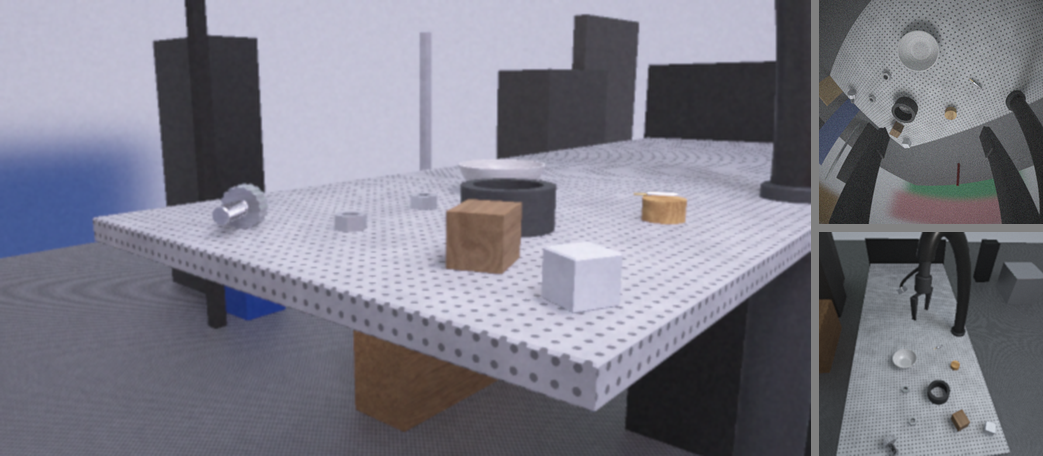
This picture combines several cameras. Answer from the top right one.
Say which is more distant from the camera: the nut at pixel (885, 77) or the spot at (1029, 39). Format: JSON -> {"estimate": "nut at pixel (885, 77)"}
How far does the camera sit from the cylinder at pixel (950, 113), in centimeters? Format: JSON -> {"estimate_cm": 42.6}
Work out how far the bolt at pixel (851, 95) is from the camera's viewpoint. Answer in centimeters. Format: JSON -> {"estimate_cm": 43.6}
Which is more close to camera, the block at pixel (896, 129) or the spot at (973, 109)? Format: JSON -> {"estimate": "spot at (973, 109)"}
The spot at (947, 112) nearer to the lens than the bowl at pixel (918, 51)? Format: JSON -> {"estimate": false}
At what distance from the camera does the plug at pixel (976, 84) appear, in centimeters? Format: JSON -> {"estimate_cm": 34.7}
